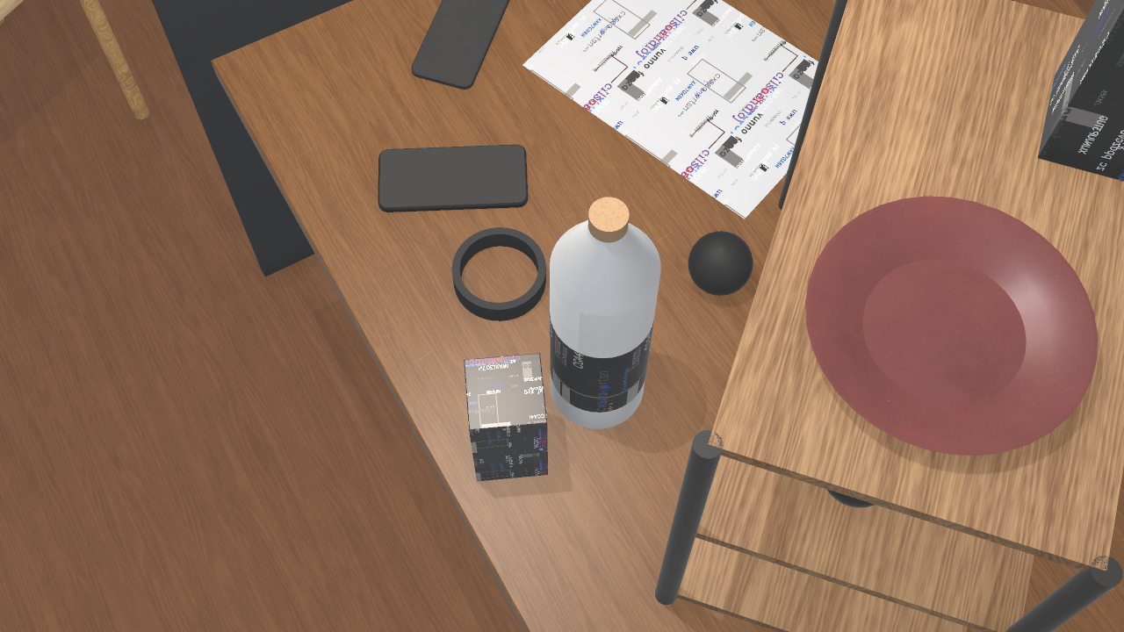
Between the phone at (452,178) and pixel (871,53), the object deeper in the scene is the phone at (452,178).
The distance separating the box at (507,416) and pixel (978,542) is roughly 15.1 inches.
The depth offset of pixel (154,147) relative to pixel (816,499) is 56.4 inches.
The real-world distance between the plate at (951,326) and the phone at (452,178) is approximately 24.2 inches.
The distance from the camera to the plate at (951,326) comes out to 34.8 inches.
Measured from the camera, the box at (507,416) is 43.6 inches away.
